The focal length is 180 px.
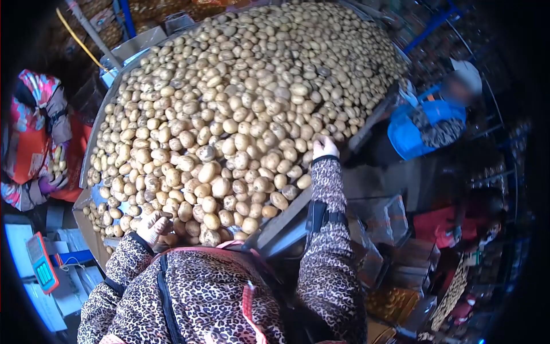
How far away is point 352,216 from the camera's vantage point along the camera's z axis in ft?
1.935

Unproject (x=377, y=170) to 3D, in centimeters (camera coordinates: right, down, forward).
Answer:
(110.3, -4.2, 158.8)

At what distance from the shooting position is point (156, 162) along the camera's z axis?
0.473 meters

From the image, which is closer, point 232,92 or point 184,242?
point 184,242

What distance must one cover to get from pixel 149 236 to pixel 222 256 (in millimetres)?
184

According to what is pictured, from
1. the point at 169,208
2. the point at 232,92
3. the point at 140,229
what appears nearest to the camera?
the point at 140,229

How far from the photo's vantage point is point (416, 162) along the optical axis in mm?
1666

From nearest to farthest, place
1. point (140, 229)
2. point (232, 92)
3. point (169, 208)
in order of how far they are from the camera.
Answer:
point (140, 229), point (169, 208), point (232, 92)

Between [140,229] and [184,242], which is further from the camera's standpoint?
[184,242]

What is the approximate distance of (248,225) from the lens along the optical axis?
51.3 cm

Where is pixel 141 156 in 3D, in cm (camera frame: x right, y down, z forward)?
(-40.6, -5.6, 44.3)

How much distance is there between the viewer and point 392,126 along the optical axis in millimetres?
907

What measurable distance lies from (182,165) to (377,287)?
42.00 inches

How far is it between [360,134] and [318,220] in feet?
1.478

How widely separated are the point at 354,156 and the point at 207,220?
136.1 cm

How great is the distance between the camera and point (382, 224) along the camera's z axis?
0.834 metres

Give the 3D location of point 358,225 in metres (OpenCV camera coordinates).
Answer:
(0.338, 0.198, 0.596)

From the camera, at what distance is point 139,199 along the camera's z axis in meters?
0.445

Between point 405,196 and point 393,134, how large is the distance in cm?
133.1

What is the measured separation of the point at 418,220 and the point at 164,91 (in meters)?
2.133

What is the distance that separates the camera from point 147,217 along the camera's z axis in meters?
0.333

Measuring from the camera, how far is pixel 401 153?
89.7 centimetres
